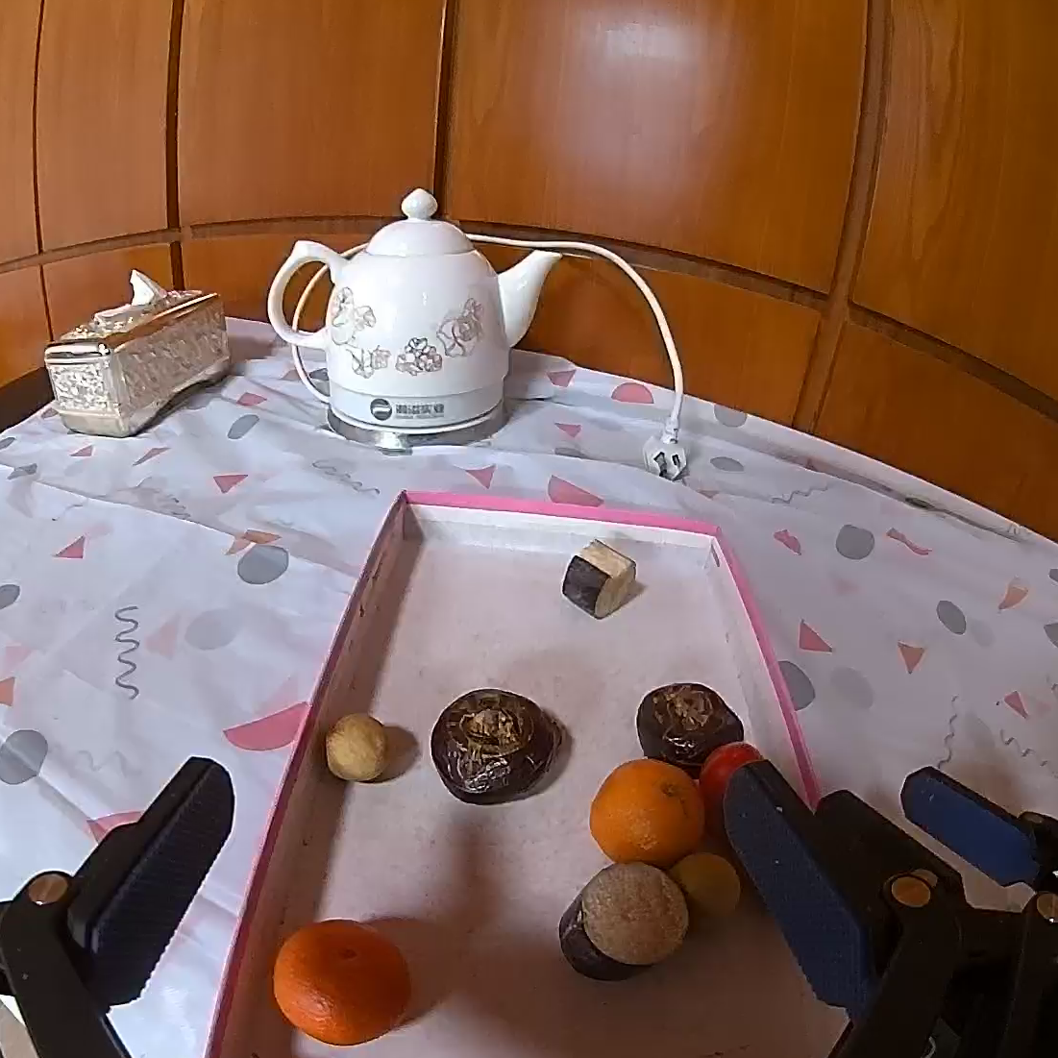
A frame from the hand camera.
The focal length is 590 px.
**Suppose you trimmed away the left half of the picture. Would most of the orange fruit at pixel column 340, row 982 remain?**
No.

**In a depth map from this camera where larger values mean farther, would the orange fruit at pixel column 340, row 982 have a larger value than the white kettle?**
No.

**If I flick the silver tissue box at pixel column 127, row 361 sideways toward whichever left-or-right border of the image is closest, does it go right or left?**
Left.

**Of the statements the white kettle is nearer or the dark brown round fruit at pixel column 490, row 743 is nearer, regarding closeness to the lens, which one is an error?**
The white kettle is nearer.

